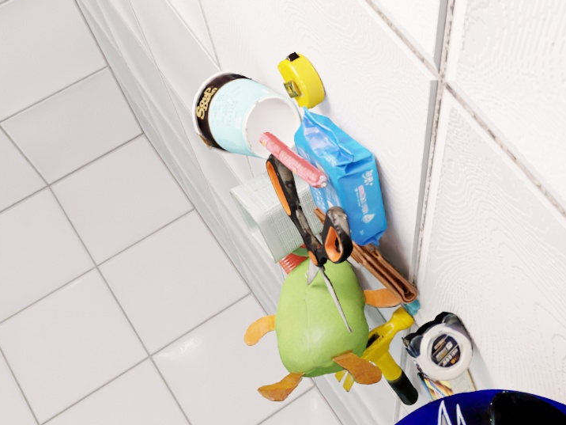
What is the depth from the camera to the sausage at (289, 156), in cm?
75.9
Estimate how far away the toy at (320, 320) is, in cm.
94.0
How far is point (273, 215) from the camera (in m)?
0.923
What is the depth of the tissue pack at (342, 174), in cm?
77.0
